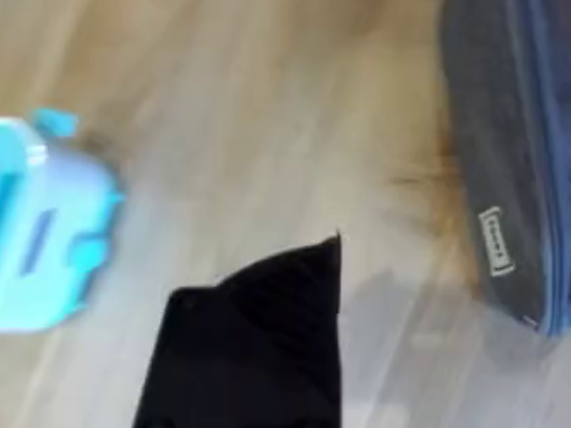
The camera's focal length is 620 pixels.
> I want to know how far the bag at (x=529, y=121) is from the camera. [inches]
Close to 11.9 in.
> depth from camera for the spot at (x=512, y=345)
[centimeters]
That's 36.7 cm.
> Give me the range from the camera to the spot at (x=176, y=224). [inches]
17.6 in or so.
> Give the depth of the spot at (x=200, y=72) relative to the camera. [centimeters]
Estimated at 46.0 cm.
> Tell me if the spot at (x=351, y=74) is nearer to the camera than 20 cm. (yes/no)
No.
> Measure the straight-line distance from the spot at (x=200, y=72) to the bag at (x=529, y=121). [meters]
Estimated: 0.247 m.
